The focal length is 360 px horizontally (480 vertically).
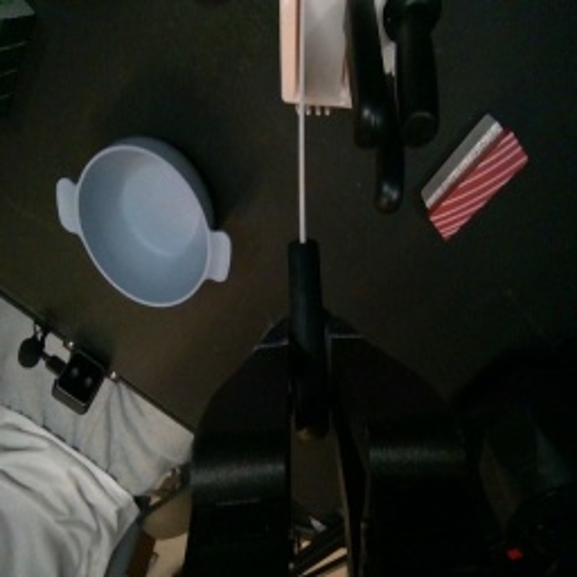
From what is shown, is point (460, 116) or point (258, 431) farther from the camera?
point (460, 116)

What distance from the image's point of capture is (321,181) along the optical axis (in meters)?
0.344

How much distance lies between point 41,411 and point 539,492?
0.900 m

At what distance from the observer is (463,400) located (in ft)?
1.450

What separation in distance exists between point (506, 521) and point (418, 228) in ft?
0.839

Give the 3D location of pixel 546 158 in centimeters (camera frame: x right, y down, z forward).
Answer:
(22.8, -8.6, 31.2)

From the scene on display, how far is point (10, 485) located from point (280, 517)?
3.112ft

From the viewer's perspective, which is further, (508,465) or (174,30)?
(508,465)

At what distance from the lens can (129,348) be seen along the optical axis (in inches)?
18.61

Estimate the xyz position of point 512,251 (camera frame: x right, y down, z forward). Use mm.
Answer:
(222, -27, 351)

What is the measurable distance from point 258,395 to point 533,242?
0.362m

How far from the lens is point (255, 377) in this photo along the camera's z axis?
0.304 ft

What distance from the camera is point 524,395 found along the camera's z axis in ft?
1.299

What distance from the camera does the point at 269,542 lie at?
2.61 inches

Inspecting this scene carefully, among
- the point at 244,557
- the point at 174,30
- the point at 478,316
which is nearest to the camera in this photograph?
the point at 244,557

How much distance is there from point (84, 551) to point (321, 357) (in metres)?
0.985

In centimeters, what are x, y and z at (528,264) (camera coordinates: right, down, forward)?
(24.1, -1.8, 35.6)

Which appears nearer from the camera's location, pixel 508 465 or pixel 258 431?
pixel 258 431

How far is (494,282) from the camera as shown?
368mm

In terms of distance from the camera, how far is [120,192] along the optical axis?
1.182ft

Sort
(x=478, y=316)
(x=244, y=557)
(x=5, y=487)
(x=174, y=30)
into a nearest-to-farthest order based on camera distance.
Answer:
(x=244, y=557)
(x=174, y=30)
(x=478, y=316)
(x=5, y=487)

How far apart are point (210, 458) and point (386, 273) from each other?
0.331 metres

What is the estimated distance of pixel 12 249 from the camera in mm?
422
